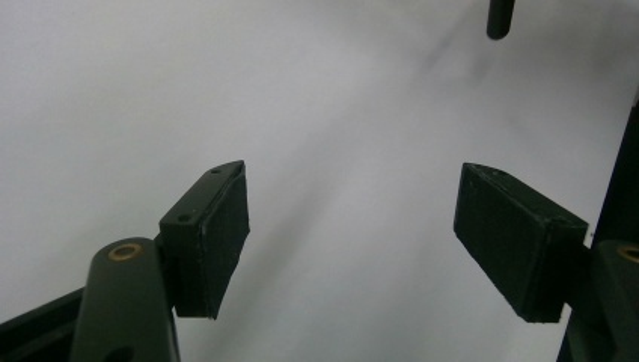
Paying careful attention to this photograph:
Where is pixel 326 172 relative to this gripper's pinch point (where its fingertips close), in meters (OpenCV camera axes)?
(-0.006, -0.007, 0.063)

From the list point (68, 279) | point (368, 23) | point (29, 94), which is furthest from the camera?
point (368, 23)

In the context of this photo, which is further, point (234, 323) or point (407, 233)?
point (407, 233)

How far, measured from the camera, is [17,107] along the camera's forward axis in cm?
15.2

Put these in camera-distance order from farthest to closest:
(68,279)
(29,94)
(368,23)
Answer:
(368,23) → (29,94) → (68,279)

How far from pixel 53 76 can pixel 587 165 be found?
0.313 metres

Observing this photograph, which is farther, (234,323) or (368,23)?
(368,23)

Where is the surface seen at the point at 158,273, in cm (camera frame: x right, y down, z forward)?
(-3.2, 1.8, 6.4)

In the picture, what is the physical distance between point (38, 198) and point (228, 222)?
11.2 cm

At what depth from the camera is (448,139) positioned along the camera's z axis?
0.649 feet

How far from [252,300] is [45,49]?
0.537 feet

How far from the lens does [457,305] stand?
6.53 inches

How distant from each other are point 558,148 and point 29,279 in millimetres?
291

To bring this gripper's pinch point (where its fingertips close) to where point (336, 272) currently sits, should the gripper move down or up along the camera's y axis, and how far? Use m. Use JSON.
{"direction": "down", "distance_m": 0.042}

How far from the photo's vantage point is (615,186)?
211 mm

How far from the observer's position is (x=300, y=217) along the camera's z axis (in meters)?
0.164

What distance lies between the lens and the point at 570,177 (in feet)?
0.676

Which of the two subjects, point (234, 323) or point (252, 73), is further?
point (252, 73)

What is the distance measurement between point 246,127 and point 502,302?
164mm

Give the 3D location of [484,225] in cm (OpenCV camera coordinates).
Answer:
(3.9, 1.1, 7.8)

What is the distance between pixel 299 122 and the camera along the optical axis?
181 mm

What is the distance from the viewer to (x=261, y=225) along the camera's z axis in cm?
15.9

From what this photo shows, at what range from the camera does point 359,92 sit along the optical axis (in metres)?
0.196

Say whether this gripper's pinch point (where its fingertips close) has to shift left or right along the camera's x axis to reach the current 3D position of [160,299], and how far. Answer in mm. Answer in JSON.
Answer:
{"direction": "left", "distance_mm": 38}

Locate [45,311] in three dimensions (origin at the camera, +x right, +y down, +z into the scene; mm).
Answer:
(-52, 24, 61)

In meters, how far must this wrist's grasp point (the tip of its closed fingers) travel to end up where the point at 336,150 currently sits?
0.071

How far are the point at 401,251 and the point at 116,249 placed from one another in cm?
13.2
